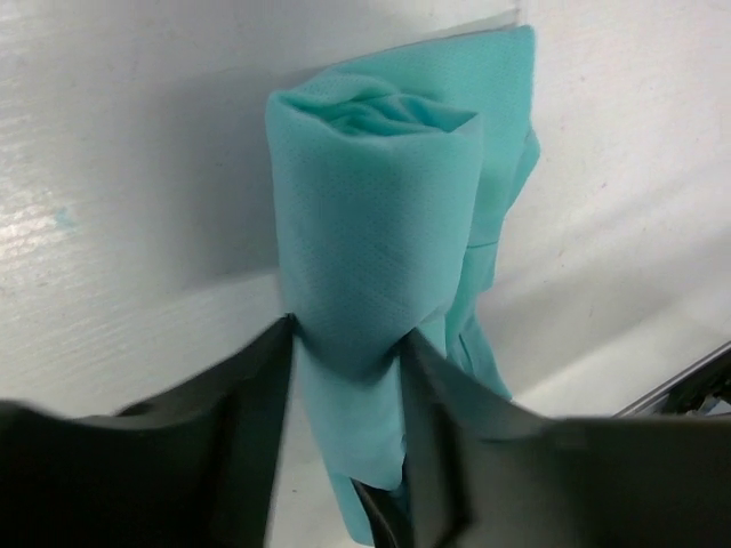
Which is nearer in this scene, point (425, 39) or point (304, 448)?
point (425, 39)

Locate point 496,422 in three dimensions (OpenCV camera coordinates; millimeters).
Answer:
(21, 23, 70)

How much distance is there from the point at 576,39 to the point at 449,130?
89mm

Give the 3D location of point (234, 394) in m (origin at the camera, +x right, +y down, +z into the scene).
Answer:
(-0.024, 0.022, 0.084)

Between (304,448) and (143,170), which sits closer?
(143,170)

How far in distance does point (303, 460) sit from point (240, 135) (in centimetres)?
17.7

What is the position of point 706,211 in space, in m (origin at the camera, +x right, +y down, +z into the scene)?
(0.237, -0.045, 0.305)

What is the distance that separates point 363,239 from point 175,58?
71 millimetres

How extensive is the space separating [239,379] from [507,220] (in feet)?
0.536

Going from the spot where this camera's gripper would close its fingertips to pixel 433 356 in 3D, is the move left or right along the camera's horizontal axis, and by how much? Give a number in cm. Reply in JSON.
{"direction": "right", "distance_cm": 2.3}

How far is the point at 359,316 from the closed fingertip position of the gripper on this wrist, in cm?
2.2

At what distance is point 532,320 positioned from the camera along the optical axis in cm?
27.4

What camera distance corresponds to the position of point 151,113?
123 millimetres

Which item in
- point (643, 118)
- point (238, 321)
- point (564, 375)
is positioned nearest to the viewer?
point (238, 321)

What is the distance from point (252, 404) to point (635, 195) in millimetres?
254

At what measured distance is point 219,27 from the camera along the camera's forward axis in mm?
120

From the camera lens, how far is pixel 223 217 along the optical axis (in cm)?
14.9

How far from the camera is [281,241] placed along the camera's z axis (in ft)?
0.431

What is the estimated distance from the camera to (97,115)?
0.118 m

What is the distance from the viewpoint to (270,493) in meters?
0.108

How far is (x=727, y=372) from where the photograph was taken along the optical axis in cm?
49.4

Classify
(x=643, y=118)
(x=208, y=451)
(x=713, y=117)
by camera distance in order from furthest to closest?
(x=713, y=117) > (x=643, y=118) > (x=208, y=451)

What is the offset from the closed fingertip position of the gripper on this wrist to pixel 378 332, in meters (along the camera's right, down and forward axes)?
(0.010, -0.001, -0.017)

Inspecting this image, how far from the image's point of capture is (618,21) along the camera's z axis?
0.598 ft

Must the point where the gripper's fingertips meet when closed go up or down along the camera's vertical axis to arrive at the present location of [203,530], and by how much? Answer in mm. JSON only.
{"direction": "down", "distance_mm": 23}

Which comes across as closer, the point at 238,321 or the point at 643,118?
the point at 238,321
